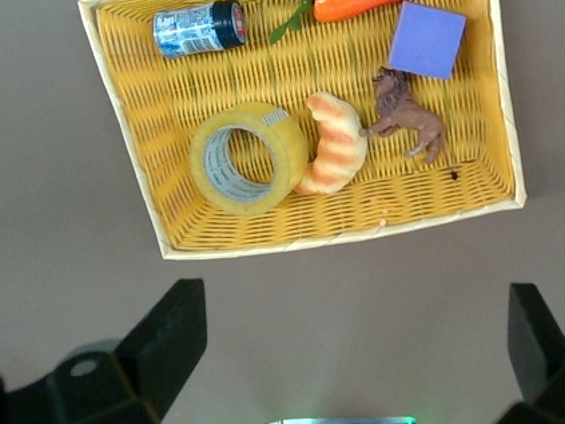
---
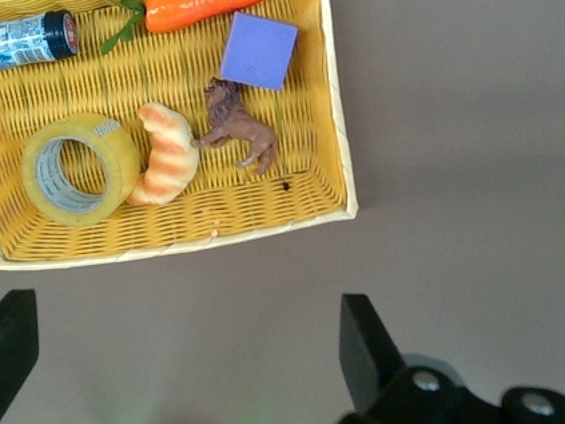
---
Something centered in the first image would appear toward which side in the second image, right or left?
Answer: left
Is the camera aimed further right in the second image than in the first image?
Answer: yes
